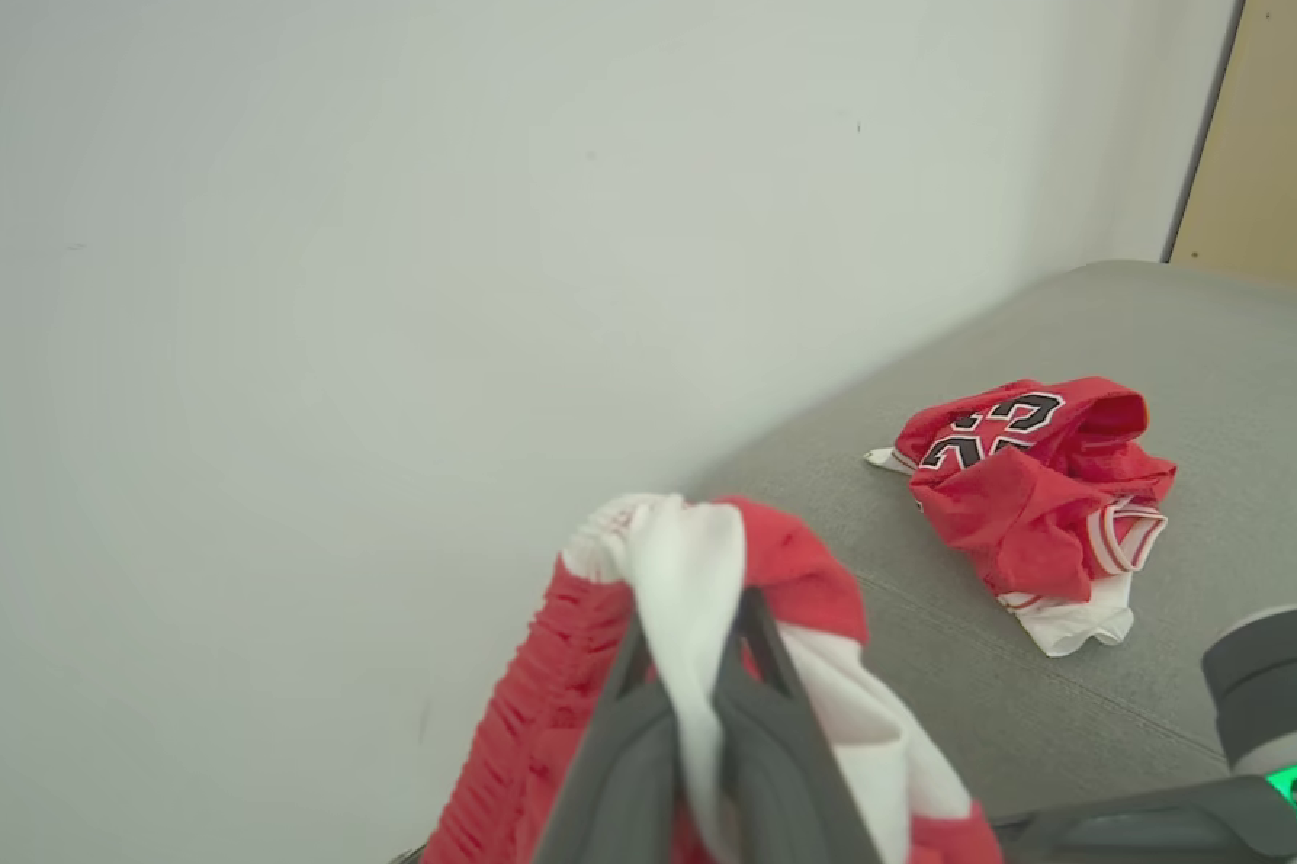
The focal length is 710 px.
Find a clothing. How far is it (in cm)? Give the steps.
Position in the image: (1040, 485)
Opposite edges: (975, 565), (1145, 409)
Size in the image = √((1145 - 975)² + (565 - 409)²) = 231 px
Actual size ≈ 15.5 cm
Depth = focal length × actual size / size in the image = 710 × 15.5 / 231 = 47.6 cm
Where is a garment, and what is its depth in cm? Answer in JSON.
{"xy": [673, 584], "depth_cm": 8.9}
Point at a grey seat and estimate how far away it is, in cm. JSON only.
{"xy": [1286, 376], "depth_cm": 80.1}
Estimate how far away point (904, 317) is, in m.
0.955
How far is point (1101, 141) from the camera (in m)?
1.218
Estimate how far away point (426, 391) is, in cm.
50.9
